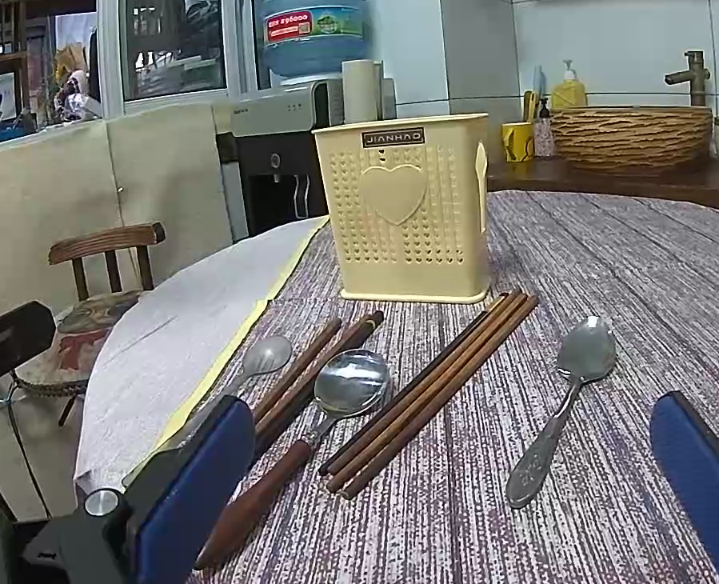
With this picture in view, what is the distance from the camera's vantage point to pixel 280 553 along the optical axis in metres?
0.188

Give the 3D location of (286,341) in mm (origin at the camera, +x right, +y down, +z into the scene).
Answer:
(-53, 36, 355)

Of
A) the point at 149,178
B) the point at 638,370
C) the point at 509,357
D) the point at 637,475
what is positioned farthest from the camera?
the point at 149,178

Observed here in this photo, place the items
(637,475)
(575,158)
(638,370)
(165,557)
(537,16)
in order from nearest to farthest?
(165,557)
(637,475)
(638,370)
(575,158)
(537,16)

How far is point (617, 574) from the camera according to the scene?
143mm

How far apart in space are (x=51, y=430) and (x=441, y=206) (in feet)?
2.751

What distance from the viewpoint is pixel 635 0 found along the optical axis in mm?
998

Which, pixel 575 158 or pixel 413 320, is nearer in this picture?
pixel 413 320

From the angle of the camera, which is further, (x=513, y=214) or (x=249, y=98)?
(x=249, y=98)

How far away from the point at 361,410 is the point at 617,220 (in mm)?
486

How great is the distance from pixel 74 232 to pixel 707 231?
1162 mm

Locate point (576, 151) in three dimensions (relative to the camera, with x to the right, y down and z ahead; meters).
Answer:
(0.445, -0.292, 0.923)

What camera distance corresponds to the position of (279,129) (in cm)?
107.0

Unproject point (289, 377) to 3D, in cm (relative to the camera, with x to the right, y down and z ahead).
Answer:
(-4.8, 5.7, 32.5)

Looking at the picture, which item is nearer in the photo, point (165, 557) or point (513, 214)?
point (165, 557)

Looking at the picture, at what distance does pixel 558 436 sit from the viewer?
0.746 ft

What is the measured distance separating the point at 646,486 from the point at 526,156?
3.922ft

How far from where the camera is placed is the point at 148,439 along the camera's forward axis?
10.88 inches

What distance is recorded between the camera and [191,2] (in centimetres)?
113.7

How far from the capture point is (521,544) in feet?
0.562

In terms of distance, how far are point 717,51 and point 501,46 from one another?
1.995 feet

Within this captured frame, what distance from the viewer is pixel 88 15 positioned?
105.2cm

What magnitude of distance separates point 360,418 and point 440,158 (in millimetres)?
207
